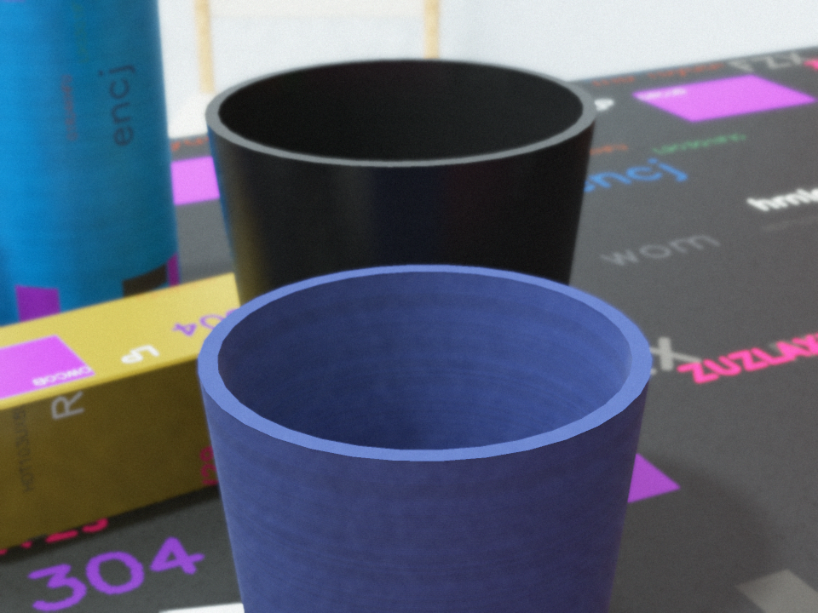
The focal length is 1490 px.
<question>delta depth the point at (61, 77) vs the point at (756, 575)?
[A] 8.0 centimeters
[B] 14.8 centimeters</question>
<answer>[A]</answer>
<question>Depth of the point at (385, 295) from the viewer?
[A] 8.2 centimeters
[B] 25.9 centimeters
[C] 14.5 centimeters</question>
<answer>[B]</answer>
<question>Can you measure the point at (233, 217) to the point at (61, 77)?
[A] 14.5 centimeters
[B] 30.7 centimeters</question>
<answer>[A]</answer>
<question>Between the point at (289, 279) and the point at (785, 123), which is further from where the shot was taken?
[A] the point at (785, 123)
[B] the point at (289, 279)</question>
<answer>[A]</answer>
